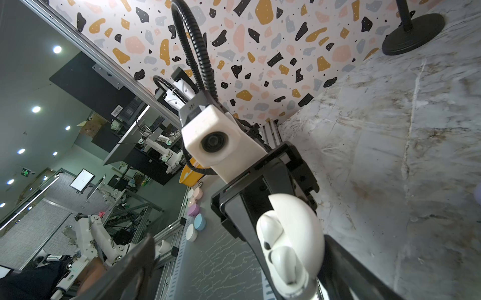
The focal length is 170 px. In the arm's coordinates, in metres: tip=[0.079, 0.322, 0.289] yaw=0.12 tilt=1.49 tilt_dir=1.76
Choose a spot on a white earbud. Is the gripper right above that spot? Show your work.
White earbud: pixel (283, 258)
Where the gripper would land: (264, 263)
Offset right in the picture ≈ 0.019 m
Offset up in the picture ≈ -0.007 m, after correcting for the viewing angle (in raw pixels, the point is above the landing spot)
Picture right, in the arm's axes = (cos(yaw), sin(yaw)) = (cos(0.12), sin(0.12)) = (0.993, 0.120)
Picture up, in the arm's axes = (-sin(yaw), cos(yaw)) = (-0.120, 0.993)
Move = offset right × picture right + offset up × picture up = 0.019 × (0.993, 0.120) + (-0.007) × (-0.120, 0.993) = (0.020, -0.005) m
New position = tip + move = (0.079, 0.322) + (0.020, -0.005) = (0.099, 0.317) m
Length of the move = √(0.020² + (-0.005)²) = 0.021 m
Lined up (within 0.02 m)? 0.021 ≥ 0.02, so no
